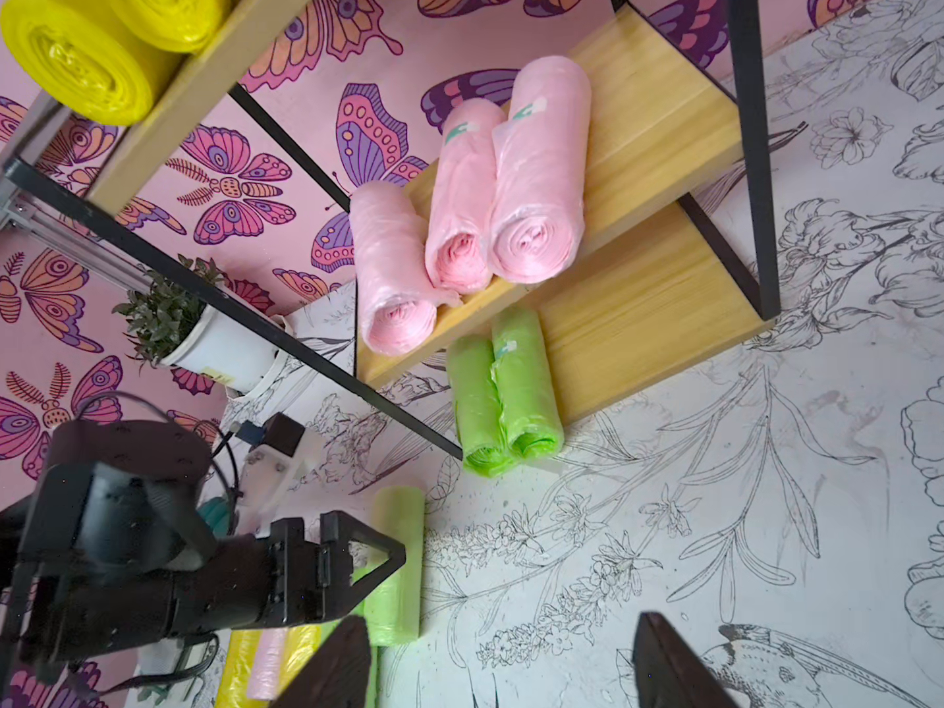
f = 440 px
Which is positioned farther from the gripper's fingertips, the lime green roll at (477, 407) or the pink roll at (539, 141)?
The lime green roll
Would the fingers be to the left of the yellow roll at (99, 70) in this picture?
No
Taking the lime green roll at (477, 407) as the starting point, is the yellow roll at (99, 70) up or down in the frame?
Up
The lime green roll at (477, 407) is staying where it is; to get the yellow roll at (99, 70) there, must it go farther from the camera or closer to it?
Farther
